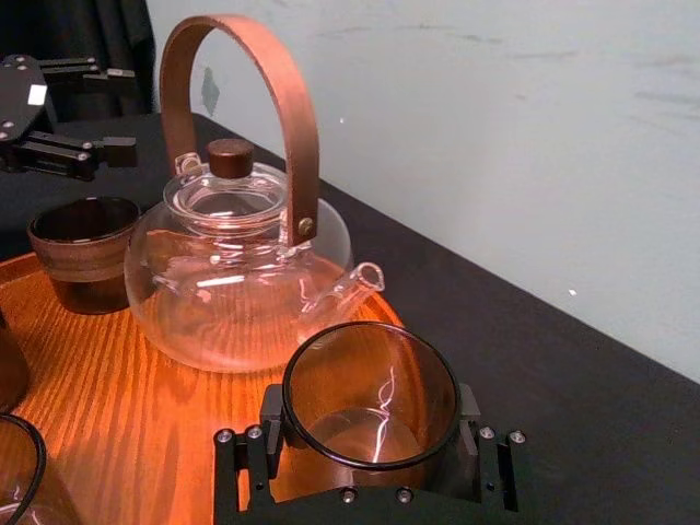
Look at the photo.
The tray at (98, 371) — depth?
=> about 258 mm
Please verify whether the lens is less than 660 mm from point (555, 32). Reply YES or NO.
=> YES
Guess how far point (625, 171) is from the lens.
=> about 284 mm
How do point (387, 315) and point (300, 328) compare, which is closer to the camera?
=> point (300, 328)
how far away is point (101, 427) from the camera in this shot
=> about 226 mm
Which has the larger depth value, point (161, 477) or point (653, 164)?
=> point (653, 164)
